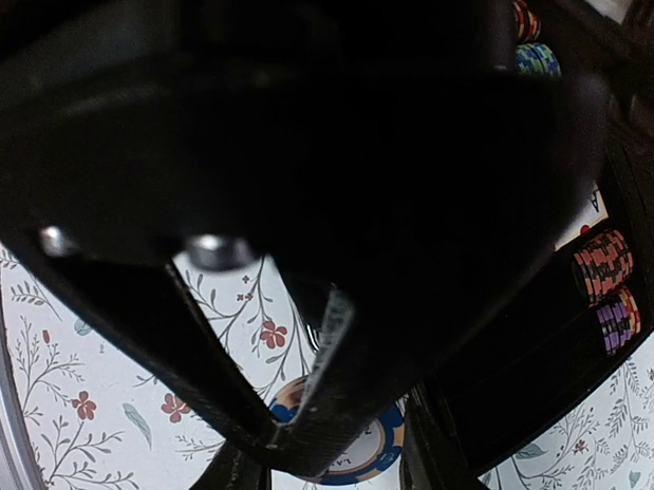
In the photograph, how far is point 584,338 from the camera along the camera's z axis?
19.5 cm

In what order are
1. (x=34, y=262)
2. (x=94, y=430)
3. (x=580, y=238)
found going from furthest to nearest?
(x=580, y=238) → (x=94, y=430) → (x=34, y=262)

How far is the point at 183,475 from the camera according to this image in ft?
0.580

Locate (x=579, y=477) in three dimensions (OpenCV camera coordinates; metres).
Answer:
(0.216, 0.201, 0.211)

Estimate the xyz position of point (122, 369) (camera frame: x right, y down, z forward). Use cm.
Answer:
(-12.0, 7.3, 17.9)

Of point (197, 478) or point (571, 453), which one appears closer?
point (197, 478)

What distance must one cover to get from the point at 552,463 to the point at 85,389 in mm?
336

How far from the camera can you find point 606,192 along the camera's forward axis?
0.202 meters

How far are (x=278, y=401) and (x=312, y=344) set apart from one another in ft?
0.354

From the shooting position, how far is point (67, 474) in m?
0.164

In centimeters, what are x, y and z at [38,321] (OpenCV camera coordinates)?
(-18.1, 4.9, 17.3)

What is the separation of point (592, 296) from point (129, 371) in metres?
0.282

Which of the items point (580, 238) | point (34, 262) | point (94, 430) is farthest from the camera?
point (580, 238)

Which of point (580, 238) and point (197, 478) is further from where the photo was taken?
point (580, 238)

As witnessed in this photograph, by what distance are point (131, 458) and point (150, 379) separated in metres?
0.059

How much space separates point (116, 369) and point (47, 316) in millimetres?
58

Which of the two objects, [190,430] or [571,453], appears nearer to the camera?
[190,430]

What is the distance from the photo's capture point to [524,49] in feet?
0.624

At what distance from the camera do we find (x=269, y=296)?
0.195 meters

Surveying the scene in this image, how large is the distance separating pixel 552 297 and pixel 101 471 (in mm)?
309

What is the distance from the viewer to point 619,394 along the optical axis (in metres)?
0.223

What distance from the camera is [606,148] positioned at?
0.196m

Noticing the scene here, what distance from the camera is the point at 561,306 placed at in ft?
0.639
